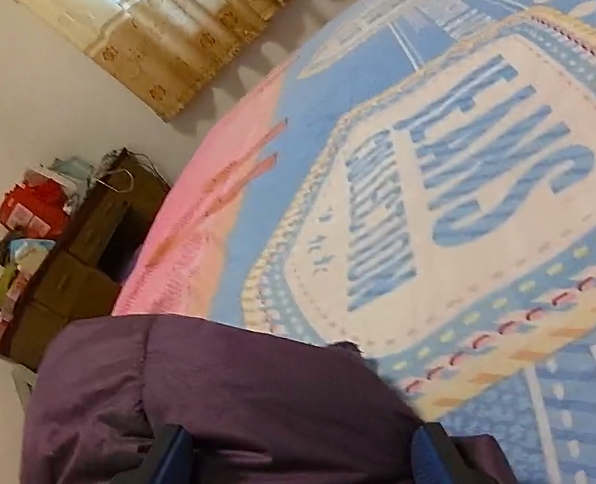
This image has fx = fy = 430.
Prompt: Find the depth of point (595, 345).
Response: 11.5 centimeters

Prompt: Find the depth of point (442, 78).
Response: 32.6 centimeters

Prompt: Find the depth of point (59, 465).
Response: 13.5 centimeters

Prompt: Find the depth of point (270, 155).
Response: 53.6 centimeters

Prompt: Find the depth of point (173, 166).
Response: 219.3 centimeters

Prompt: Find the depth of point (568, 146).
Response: 17.9 centimeters

